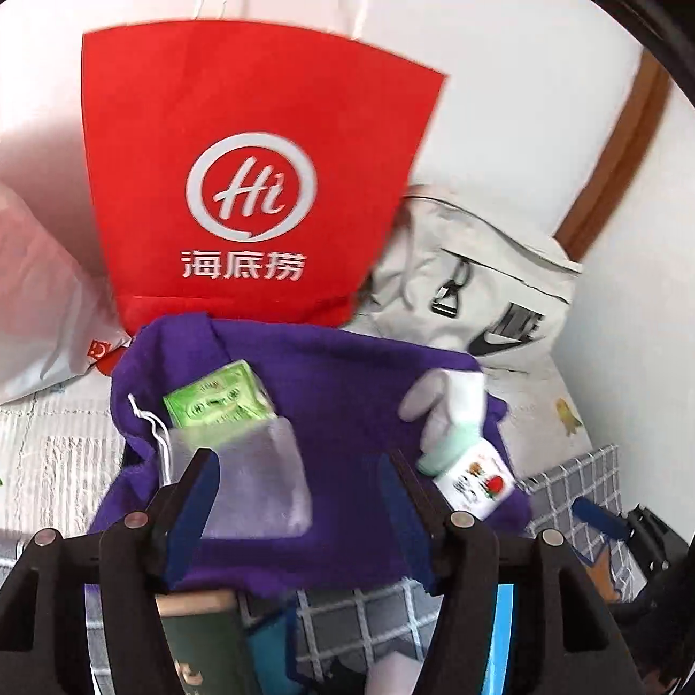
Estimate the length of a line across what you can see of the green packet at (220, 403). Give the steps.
Real size ~ 7.5 cm
Opposite edges: (174, 424), (262, 386)
Size in the image = sqrt((262 - 174)**2 + (424 - 386)**2) = 96 px
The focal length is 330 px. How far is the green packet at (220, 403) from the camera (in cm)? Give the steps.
Depth = focal length * real size / size in the image = 330 * 7.5 / 96 = 25.8 cm
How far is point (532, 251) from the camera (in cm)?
28.8
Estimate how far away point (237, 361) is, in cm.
29.2
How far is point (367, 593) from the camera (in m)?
0.207
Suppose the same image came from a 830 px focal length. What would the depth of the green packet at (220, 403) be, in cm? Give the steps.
Depth = focal length * real size / size in the image = 830 * 7.5 / 96 = 64.8 cm
